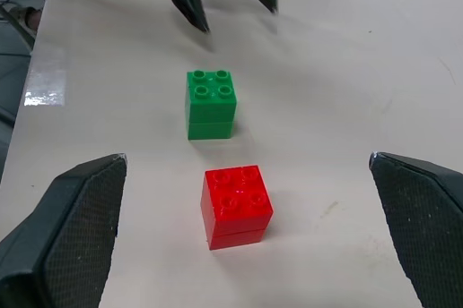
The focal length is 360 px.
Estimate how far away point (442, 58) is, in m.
0.347
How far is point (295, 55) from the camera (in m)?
0.321
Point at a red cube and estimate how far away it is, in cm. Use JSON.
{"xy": [236, 208], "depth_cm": 17.8}
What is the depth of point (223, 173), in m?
0.187
